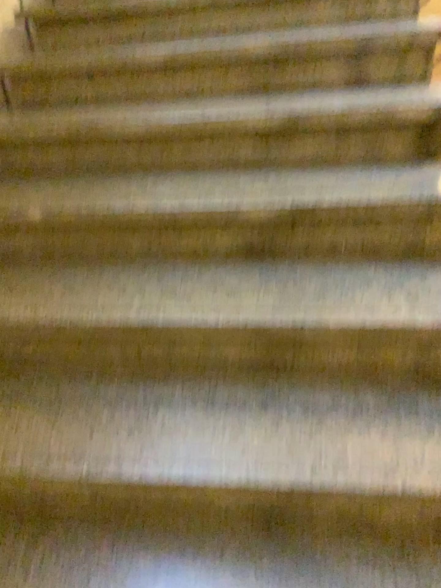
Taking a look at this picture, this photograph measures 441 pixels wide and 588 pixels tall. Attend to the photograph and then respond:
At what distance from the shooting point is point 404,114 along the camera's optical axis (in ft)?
4.58

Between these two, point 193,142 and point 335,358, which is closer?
point 335,358

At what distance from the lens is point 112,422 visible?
3.66ft

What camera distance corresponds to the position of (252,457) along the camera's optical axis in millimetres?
999

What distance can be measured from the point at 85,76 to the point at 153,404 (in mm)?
1300

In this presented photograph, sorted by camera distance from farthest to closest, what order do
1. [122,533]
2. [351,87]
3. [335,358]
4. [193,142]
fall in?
[351,87] → [193,142] → [335,358] → [122,533]

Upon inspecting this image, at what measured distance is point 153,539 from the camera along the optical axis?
1.03m

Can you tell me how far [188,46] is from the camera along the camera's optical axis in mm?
1912

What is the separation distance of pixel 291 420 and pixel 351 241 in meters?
0.52

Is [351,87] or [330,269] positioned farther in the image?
[351,87]

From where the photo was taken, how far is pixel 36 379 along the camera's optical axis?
1.27 metres

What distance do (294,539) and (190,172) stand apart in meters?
1.09

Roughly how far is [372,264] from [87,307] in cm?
77

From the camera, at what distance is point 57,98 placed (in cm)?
182

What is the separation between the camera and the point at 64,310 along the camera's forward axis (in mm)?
1243

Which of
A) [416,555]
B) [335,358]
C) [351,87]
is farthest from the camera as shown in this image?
[351,87]

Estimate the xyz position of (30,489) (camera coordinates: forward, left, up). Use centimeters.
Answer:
(108, 42, -45)

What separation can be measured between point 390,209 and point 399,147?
0.96ft

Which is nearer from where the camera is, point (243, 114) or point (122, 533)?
point (122, 533)

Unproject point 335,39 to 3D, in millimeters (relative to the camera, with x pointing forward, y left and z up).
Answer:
(1812, -431, 925)

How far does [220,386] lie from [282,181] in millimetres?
639

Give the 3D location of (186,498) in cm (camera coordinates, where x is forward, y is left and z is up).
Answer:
(102, 7, -44)

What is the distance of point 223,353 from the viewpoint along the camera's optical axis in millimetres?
1214
